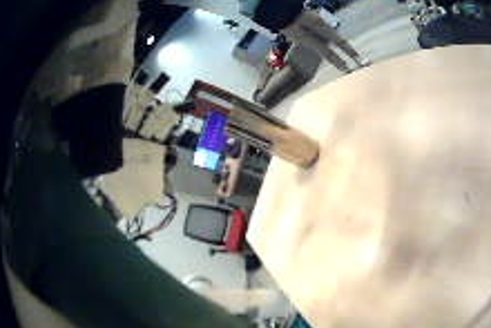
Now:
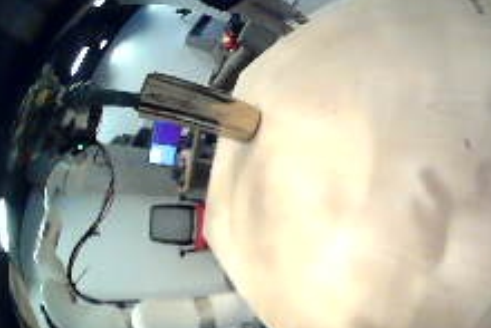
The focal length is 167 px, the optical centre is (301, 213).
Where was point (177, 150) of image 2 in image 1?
[221, 156]
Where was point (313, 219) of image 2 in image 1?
[357, 238]
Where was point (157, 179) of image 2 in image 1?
[199, 181]
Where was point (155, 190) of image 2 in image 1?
[195, 191]
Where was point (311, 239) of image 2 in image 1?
[354, 252]
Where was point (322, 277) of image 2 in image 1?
[359, 279]
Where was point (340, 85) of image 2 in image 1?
[386, 145]
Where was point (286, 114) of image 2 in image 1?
[342, 157]
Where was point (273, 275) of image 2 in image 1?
[318, 276]
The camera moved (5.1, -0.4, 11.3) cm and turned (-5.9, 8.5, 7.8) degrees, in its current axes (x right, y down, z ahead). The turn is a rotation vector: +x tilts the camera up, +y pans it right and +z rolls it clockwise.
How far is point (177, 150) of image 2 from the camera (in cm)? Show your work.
Same point in image 1: (221, 156)
Lens distortion: too large to triangulate
Depth by eye ≈ 165.1 cm
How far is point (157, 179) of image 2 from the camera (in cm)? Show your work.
Same point in image 1: (199, 181)
Lens distortion: too large to triangulate
Depth by eye ≈ 194.0 cm
